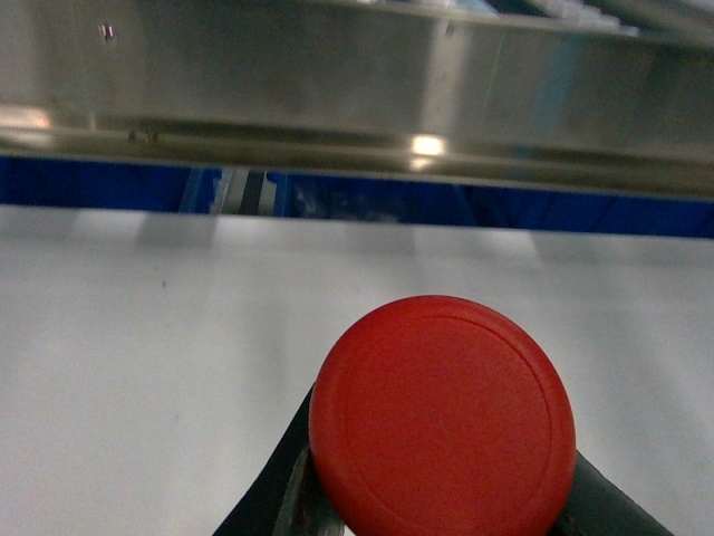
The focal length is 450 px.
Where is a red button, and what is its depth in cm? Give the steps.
Pixel: (443, 419)
Endpoints: (309, 415), (572, 415)
Apparent span = 572 − 309 = 263 px
Physical span ≈ 3.8 cm
Distance = focal length × physical span / apparent span = 450 × 3.8 / 263 = 6.5 cm
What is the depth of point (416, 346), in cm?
6.8
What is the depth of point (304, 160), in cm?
27.6
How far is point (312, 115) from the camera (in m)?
0.252
